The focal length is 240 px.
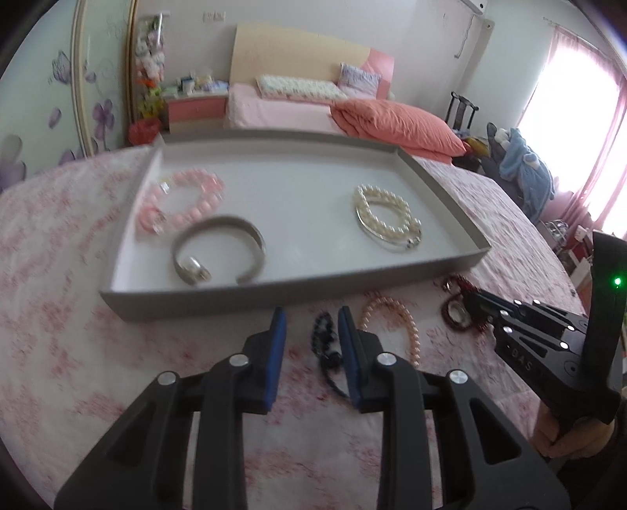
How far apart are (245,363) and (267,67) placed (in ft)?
6.96

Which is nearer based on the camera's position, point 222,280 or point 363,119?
point 222,280

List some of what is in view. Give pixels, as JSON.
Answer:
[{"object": "black bead bracelet", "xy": [324, 341]}]

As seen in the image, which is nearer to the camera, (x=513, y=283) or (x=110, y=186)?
(x=110, y=186)

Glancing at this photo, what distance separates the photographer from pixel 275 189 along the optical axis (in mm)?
229

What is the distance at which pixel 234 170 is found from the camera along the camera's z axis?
0.24m

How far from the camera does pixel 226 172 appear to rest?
0.761 feet

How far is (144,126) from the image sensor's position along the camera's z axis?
49.23 inches

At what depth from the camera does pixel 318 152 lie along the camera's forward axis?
29.0 cm

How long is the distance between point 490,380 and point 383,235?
168 millimetres

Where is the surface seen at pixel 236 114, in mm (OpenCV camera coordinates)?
(-430, -802, 1146)

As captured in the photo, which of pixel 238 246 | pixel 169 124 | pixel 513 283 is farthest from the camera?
pixel 169 124

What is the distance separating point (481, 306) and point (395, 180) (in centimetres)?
20.4

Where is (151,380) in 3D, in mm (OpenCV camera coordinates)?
(-92, 70, 101)

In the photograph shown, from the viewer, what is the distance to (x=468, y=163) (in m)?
1.89

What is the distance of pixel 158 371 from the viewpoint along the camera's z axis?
106 millimetres

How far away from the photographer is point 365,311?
0.536ft

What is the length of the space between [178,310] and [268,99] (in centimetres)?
166.8
